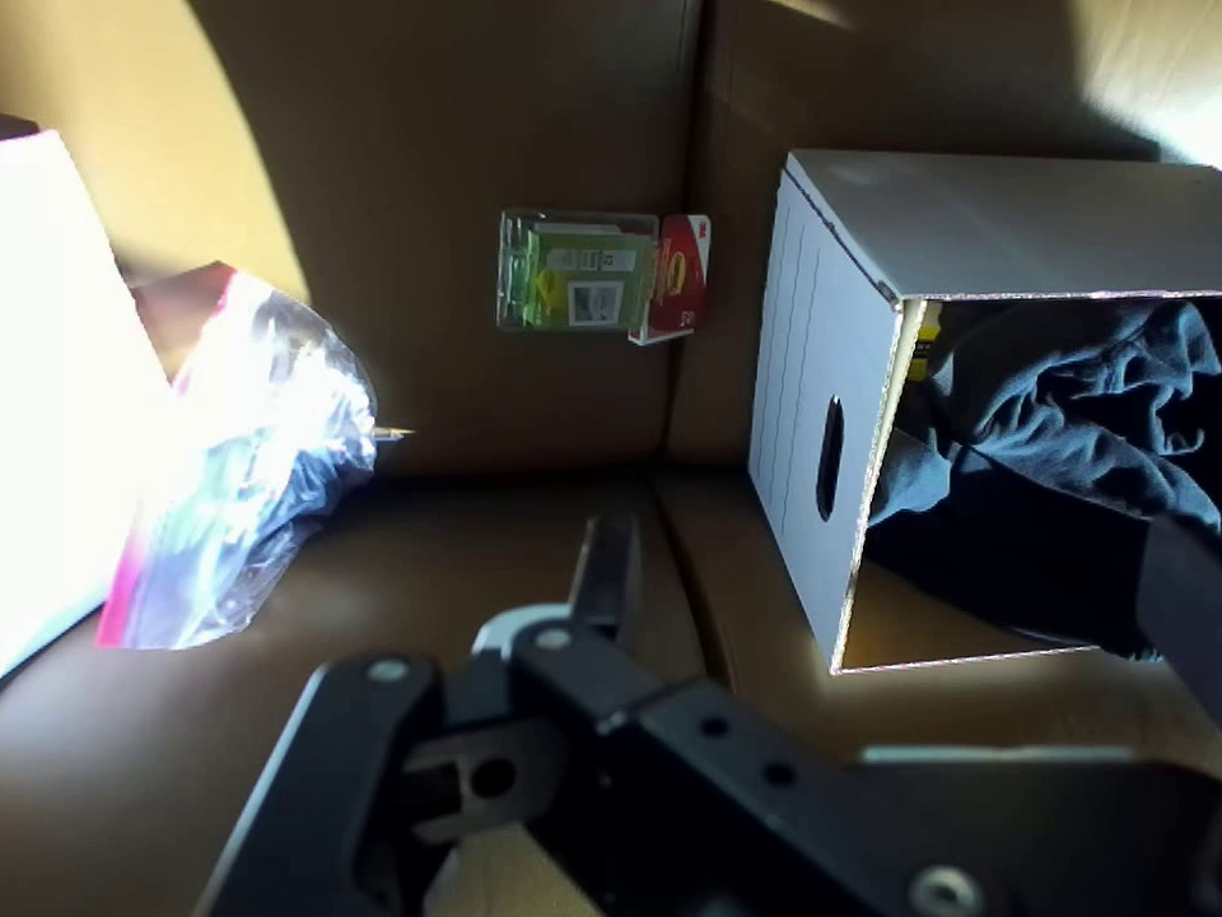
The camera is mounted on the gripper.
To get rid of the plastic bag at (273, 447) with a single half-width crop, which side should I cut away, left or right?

Left

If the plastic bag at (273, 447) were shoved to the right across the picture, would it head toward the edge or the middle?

The middle

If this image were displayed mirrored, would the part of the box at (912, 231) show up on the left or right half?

Left

